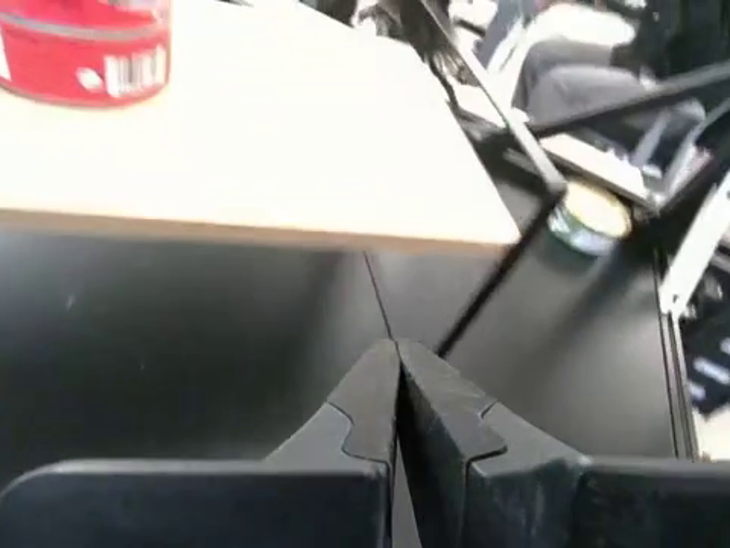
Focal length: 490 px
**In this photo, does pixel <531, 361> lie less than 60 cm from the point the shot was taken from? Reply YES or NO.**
YES

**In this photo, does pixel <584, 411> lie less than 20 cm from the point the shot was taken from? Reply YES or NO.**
NO

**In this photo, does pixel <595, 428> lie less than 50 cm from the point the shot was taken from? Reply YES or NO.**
YES

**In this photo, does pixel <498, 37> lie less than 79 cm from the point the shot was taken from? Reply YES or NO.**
NO

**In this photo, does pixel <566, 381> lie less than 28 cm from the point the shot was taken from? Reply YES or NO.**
NO

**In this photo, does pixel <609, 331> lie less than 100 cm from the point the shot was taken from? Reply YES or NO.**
YES

